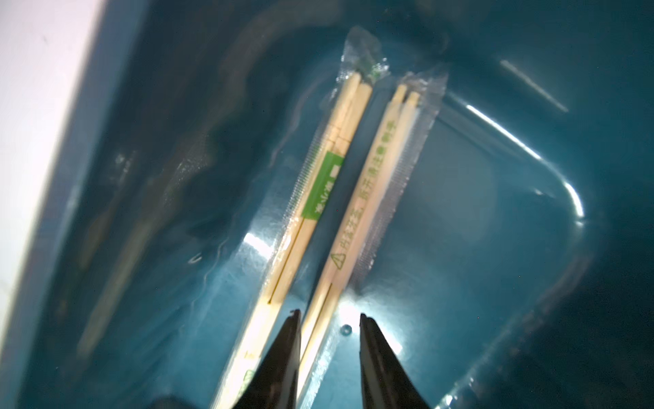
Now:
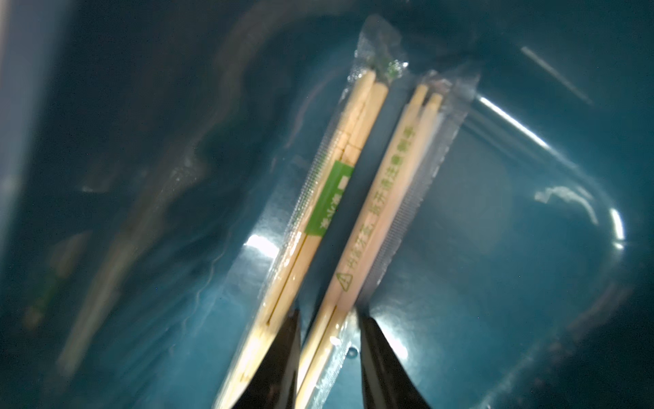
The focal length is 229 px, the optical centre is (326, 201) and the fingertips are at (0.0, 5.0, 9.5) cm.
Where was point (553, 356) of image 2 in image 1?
[527, 327]
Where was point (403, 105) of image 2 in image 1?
[386, 102]
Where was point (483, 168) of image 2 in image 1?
[460, 158]
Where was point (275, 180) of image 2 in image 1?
[274, 171]
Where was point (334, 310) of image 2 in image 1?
[330, 287]
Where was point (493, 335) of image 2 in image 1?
[474, 310]
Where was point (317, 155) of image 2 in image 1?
[311, 147]
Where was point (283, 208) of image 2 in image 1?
[282, 196]
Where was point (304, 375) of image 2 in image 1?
[303, 350]
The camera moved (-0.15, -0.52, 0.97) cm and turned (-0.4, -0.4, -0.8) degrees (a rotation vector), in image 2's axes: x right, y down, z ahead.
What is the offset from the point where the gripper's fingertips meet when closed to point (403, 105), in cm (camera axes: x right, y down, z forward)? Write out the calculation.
In image 1: (386, 102)
Lens distortion: small
With the camera's turn undone = (386, 102) rotated by (0.4, 0.4, 0.8) degrees = (389, 101)
Parallax in x = 389 - 403 = -14 px
Pixels from centre = 389 - 326 = 63 px
Depth = (focal length * move right - pixels from centre * move ahead) / parallax = (229 * (-0.15) - 63 * 0.97) / (-14) = (-34.35 - 61.11) / (-14) = -95.46 / (-14) = 6.8 cm
Right of the camera ≈ 2.3 cm
Down from the camera ≈ -2.7 cm
From the fingertips = (right, down, depth) - fingertips = (2.3, -2.7, 6.8) - (0.0, 5.0, 9.5) = (2.3, -7.7, -2.7) cm
Would closing now pinch that exact spot? no
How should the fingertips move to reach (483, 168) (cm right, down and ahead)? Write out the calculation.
In image 1: (460, 158)
Lens distortion: small
With the camera's turn undone = (460, 158) rotated by (0.4, 0.4, 0.8) degrees = (463, 158)
Parallax in x = 463 - 483 = -20 px
Pixels from centre = 463 - 326 = 137 px
Depth = (focal length * move right - pixels from centre * move ahead) / parallax = (229 * (-0.15) - 137 * 0.97) / (-20) = (-34.35 - 132.89) / (-20) = -167.24 / (-20) = 8.4 cm
Right of the camera = (x - centre x) * depth / focal length = (483 - 326) * 8.4 / 229 = 5.8 cm
Down from the camera = (y - centre y) * depth / focal length = (168 - 201) * 8.4 / 229 = -1.2 cm
From the fingertips = (right, down, depth) - fingertips = (5.8, -1.2, 8.4) - (0.0, 5.0, 9.5) = (5.8, -6.2, -1.1) cm
Would closing now pinch that exact spot? no
